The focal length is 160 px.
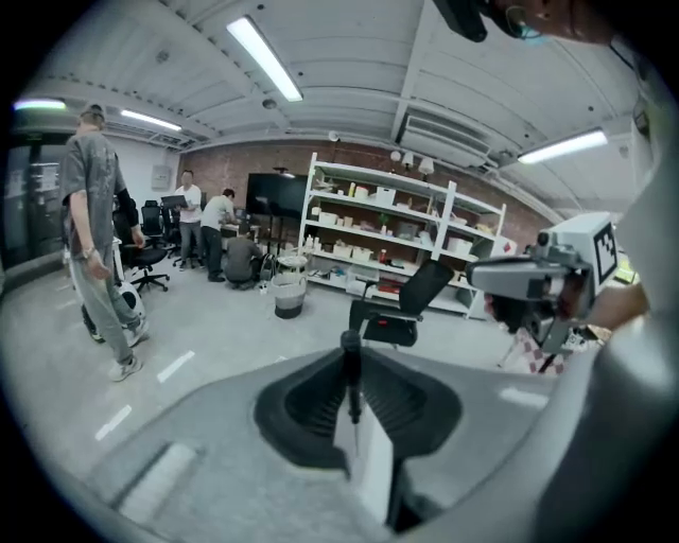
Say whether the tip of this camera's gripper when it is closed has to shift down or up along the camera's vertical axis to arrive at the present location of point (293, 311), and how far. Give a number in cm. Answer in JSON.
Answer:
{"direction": "down", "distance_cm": 42.1}

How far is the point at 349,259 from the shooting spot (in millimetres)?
2271

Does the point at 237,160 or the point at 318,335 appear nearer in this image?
the point at 318,335

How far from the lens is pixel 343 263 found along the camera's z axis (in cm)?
285.4

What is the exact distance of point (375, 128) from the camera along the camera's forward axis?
2220 mm

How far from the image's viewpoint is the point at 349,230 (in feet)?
7.136

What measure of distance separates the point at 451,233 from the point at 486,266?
2.947 meters

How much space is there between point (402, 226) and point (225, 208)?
8.449ft

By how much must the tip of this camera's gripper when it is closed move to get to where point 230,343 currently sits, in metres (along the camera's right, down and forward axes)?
(-1.024, 0.600, 1.016)

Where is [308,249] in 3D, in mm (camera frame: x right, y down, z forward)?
(-590, -264, 2296)

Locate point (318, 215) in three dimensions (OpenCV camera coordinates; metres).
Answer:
(-0.432, -0.757, 2.248)

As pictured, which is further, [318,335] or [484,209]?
[484,209]

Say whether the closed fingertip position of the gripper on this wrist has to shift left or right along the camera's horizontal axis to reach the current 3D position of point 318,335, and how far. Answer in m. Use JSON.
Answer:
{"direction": "left", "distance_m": 0.305}

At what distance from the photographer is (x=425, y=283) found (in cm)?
109.0

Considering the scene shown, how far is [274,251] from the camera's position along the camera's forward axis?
2796mm

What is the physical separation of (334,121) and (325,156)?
0.651 m

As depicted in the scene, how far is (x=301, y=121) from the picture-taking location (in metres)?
2.250

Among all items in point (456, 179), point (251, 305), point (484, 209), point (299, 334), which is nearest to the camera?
point (299, 334)

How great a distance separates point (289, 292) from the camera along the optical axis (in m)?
1.548

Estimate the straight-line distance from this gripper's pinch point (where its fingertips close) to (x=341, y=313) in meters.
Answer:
1.934

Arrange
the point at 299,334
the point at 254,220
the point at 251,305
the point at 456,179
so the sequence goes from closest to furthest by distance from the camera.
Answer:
the point at 299,334 → the point at 251,305 → the point at 456,179 → the point at 254,220

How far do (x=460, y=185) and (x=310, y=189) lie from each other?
2584mm

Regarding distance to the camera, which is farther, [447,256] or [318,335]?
[447,256]

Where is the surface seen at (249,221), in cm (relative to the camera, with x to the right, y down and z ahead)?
(-194.3, -92.0, 280.0)

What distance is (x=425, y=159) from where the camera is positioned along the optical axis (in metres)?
1.848

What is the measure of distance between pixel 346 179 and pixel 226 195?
1957mm

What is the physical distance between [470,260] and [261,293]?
3.018m
